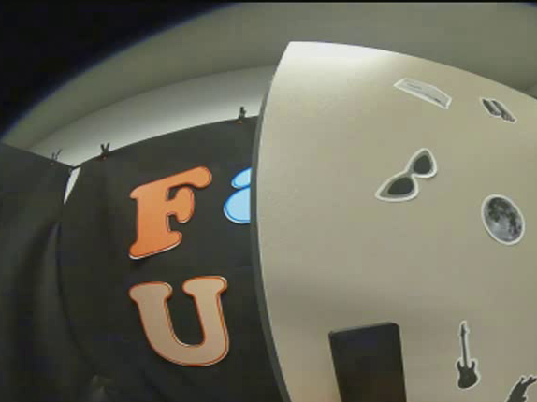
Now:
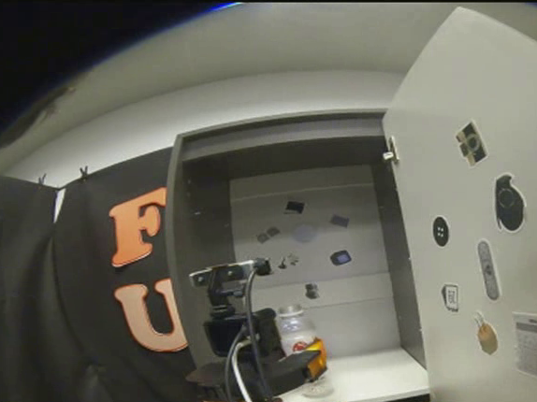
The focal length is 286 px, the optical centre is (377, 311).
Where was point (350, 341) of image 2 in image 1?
hidden
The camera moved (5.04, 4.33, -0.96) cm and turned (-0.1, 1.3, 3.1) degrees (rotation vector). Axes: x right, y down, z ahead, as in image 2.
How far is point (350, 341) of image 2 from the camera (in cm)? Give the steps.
Same point in image 1: hidden, so can't triangulate
Estimated depth ≈ 82.7 cm
